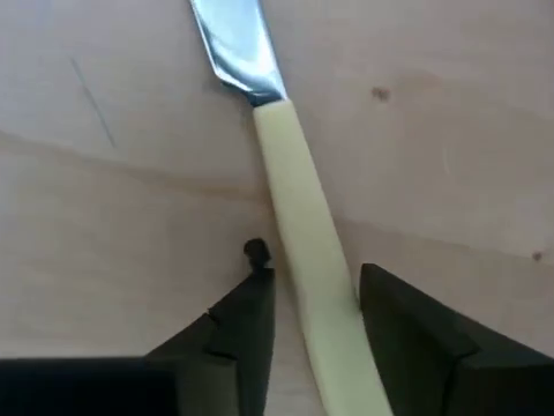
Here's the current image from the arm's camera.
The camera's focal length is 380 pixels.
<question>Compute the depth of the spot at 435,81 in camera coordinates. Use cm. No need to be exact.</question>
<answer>11 cm</answer>
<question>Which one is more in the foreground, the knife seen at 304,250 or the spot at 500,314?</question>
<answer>The knife seen at 304,250</answer>
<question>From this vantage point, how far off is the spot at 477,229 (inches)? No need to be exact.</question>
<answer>5 in</answer>
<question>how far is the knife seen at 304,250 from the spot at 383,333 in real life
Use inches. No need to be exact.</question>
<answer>1 in</answer>
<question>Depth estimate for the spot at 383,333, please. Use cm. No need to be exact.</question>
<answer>9 cm</answer>
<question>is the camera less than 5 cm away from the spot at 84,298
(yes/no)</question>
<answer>No</answer>
